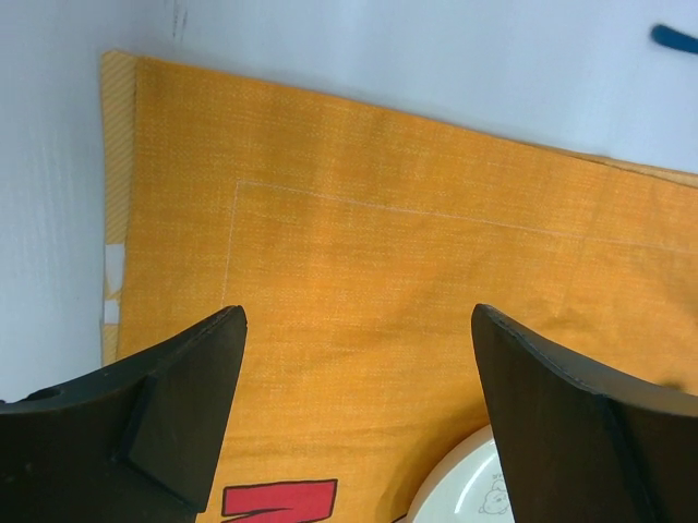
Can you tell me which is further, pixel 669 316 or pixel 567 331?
pixel 669 316

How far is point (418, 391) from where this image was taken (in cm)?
28.0

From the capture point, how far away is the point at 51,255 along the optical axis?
193mm

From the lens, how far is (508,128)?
0.24 meters

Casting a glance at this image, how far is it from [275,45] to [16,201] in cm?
13.2

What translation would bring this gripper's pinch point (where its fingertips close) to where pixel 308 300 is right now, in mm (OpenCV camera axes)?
(-27, 2, 88)

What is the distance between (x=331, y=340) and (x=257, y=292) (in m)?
0.05

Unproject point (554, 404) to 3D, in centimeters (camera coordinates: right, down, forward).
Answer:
(4.1, 2.9, 8.6)

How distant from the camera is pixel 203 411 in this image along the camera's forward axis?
11.0 centimetres

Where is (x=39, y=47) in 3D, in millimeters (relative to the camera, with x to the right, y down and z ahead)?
(-125, -85, 167)

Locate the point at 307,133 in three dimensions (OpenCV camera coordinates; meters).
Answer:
(-0.023, -0.062, 0.205)

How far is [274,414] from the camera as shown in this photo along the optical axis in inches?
10.02

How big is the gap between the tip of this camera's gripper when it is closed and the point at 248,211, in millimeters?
93

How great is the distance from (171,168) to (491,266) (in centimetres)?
18.8

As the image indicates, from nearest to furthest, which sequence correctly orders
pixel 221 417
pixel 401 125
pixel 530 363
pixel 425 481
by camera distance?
pixel 530 363, pixel 221 417, pixel 401 125, pixel 425 481

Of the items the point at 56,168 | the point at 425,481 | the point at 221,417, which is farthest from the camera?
the point at 425,481

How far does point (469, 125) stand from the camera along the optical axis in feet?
0.76

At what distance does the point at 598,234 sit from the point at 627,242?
0.03m

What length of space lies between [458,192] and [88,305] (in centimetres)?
20.1

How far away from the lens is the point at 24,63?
16.7 cm

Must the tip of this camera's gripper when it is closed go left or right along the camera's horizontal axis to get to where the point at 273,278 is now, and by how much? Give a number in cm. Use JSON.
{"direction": "left", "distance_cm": 4.4}

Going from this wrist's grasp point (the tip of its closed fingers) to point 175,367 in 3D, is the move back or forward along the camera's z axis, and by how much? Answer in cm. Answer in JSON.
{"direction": "back", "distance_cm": 5.6}

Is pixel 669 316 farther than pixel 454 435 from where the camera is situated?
Yes

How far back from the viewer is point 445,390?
0.29m

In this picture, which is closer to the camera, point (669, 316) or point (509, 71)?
point (509, 71)

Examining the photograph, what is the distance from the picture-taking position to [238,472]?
0.26 meters

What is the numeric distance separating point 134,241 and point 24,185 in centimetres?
4.8
